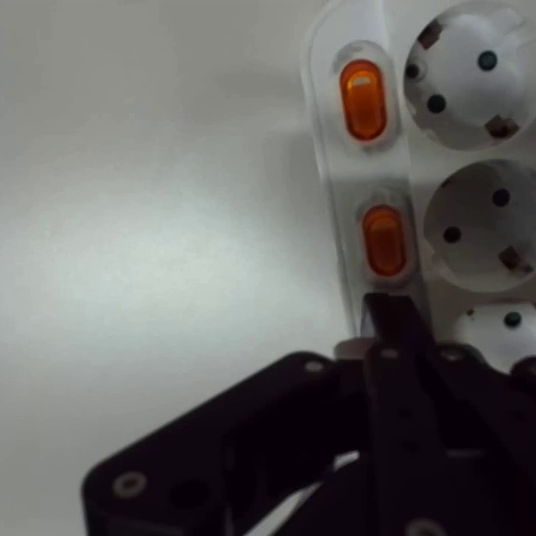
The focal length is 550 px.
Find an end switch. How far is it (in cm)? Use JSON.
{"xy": [363, 101], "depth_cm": 15.6}
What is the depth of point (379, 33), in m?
0.153
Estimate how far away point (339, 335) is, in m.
0.223
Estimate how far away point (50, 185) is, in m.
0.211
